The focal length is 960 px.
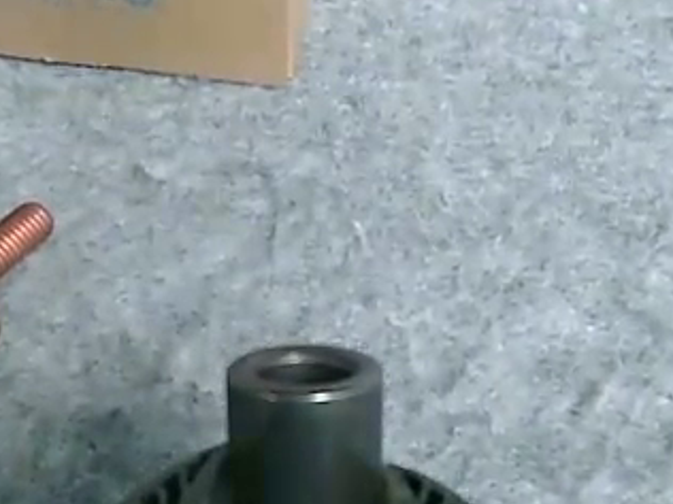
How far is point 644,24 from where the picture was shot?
0.923 feet

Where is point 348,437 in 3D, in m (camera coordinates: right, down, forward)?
(0.001, 0.023, 0.116)

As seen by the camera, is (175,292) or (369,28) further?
(369,28)

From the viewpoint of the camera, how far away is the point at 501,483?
0.621 ft

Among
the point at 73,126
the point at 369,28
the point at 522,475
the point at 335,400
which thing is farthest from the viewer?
the point at 369,28

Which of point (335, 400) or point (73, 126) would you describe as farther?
point (73, 126)

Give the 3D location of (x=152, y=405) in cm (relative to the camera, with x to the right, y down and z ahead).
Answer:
(-3.8, 3.2, 19.8)

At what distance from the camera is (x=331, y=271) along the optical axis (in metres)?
0.22

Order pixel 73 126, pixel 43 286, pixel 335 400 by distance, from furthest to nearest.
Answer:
pixel 73 126
pixel 43 286
pixel 335 400

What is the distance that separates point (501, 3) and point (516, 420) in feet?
0.46

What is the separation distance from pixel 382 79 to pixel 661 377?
110mm

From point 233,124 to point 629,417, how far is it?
122mm

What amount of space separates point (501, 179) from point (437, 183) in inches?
0.65

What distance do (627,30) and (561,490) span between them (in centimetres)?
14.9

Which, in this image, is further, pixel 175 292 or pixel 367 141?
pixel 367 141

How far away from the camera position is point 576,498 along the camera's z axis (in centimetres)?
18.8

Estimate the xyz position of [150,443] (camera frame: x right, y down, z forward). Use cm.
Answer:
(-3.8, 3.9, 19.3)

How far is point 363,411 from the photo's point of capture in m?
0.12

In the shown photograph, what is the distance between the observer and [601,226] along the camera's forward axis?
232 mm

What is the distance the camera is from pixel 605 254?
22.7 cm

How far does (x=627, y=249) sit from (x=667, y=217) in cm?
1.6

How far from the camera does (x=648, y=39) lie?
0.28 metres

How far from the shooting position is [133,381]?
201mm
